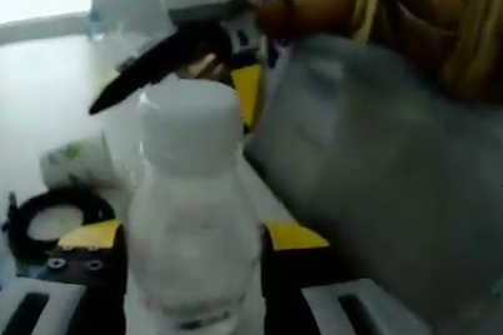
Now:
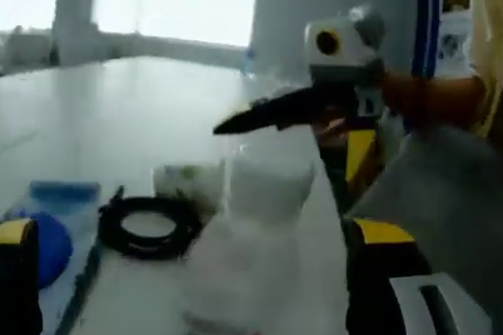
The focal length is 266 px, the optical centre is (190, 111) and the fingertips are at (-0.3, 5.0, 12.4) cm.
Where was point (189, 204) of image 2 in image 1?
[87, 186]
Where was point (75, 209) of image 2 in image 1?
out of view
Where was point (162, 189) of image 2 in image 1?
[52, 180]
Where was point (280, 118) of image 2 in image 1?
[154, 73]
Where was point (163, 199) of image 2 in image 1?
[57, 190]
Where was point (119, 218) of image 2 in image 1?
[24, 228]
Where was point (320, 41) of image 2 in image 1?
out of view
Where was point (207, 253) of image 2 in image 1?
[150, 228]
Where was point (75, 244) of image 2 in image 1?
out of view
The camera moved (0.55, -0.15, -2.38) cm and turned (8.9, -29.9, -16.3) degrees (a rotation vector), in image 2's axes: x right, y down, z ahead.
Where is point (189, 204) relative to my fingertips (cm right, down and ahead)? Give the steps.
In image 1: (87, 186)
Lens distortion: too large to triangulate
Estimated depth ≈ 30.8 cm
Right of the camera ≈ -0.1 cm
Down from the camera ≈ 11.2 cm
From the fingertips = (right, down, depth) - fingertips = (-0.1, 11.2, 30.8) - (-0.3, 5.0, 12.4) = (0.2, 6.2, 18.4) cm
Is that point where the fingertips would close? no
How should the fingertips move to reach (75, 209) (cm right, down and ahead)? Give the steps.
In image 1: out of view, so can't triangulate
Estimated depth ≈ 26.8 cm
Right of the camera ≈ -13.0 cm
Down from the camera ≈ 11.1 cm
From the fingertips = (right, down, depth) - fingertips = (-13.0, 11.1, 26.8) - (-0.3, 5.0, 12.4) = (-12.7, 6.1, 14.4) cm
Is that point where the fingertips would close? no
